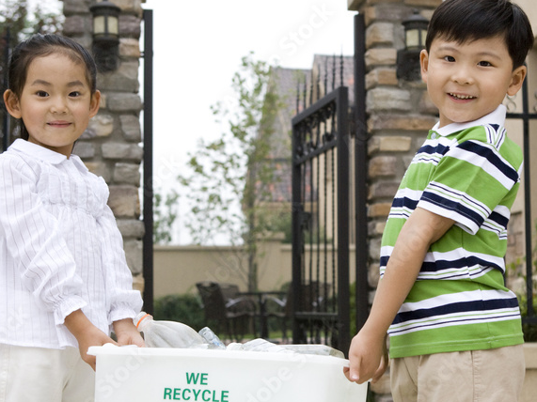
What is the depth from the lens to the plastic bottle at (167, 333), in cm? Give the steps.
Edges: (136, 325), (208, 346)
Actual size parallel to the image plane ≈ 16.9 cm
Apparent size = √((208 - 136)² + (346 - 325)²) = 75 px
Focal length ≈ 800 px
Depth = focal length · actual size / apparent size = 800 · 16.9 / 75 = 180.3 cm
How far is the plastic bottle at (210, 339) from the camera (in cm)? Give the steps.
Edges: (204, 326), (224, 349)
Actual size parallel to the image plane ≈ 6.8 cm
Apparent size = √((224 - 204)² + (349 - 326)²) = 30 px
Depth = focal length · actual size / apparent size = 800 · 6.8 / 30 = 181.3 cm
